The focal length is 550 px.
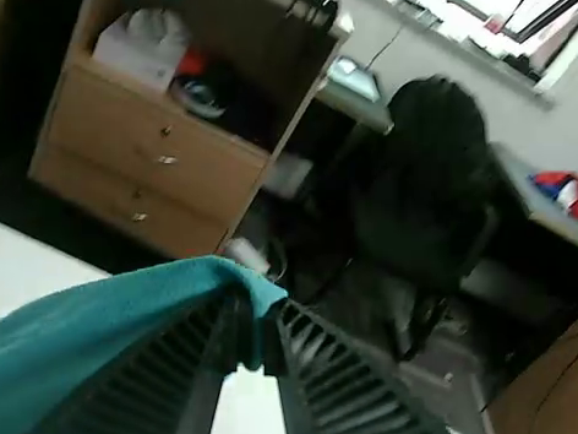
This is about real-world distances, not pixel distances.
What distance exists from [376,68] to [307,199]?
2.203 ft

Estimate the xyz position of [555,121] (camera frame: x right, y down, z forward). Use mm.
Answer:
(1181, -421, 2469)

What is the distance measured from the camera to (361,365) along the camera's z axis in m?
0.10

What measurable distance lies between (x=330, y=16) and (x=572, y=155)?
1646 mm

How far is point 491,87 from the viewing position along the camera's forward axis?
2.44 meters

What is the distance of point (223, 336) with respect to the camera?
114 mm

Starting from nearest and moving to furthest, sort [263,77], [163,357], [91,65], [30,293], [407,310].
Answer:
[163,357]
[30,293]
[91,65]
[263,77]
[407,310]

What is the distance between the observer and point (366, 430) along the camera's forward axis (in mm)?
85

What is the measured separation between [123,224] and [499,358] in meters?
1.81

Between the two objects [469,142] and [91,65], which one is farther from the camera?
[469,142]

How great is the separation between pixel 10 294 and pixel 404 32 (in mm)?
2178

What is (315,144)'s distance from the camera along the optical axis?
2.23 metres

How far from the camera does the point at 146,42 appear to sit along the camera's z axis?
142.0cm

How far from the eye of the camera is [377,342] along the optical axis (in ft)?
6.94

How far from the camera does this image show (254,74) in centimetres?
161.6

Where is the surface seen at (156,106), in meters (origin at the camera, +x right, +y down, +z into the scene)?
(-0.317, -0.265, 1.319)

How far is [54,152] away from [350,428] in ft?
4.79

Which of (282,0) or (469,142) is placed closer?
(282,0)

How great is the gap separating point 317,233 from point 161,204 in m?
1.04

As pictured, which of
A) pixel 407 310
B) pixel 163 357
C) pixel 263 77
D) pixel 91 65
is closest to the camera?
pixel 163 357

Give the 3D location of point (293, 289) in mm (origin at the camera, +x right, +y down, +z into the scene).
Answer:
(16, 277, 2094)

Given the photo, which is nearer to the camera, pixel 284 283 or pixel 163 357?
pixel 163 357

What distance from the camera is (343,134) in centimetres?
219.5
